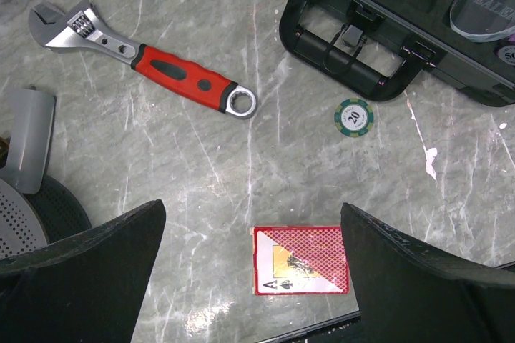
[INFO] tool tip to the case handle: 215 mm
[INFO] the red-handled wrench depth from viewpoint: 314 mm
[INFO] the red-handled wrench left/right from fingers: 200 mm to the left
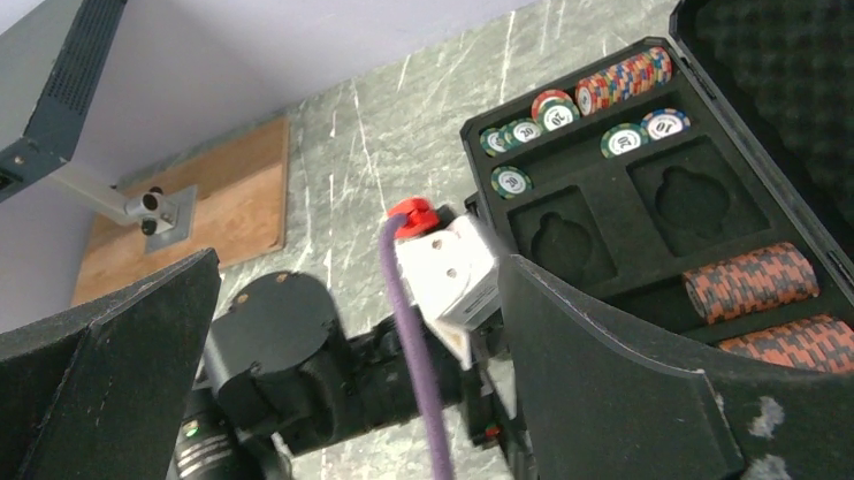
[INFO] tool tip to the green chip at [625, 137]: 390 mm
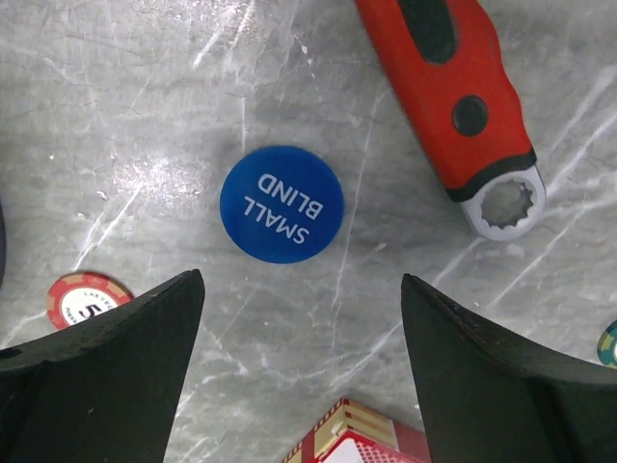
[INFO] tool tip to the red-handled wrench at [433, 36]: 92 mm
